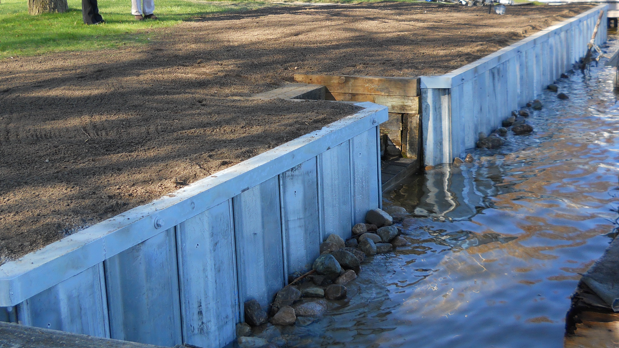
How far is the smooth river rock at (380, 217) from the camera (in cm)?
518.4
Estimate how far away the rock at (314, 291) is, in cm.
441.2
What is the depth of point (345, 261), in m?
4.500
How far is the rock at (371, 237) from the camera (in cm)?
493.0
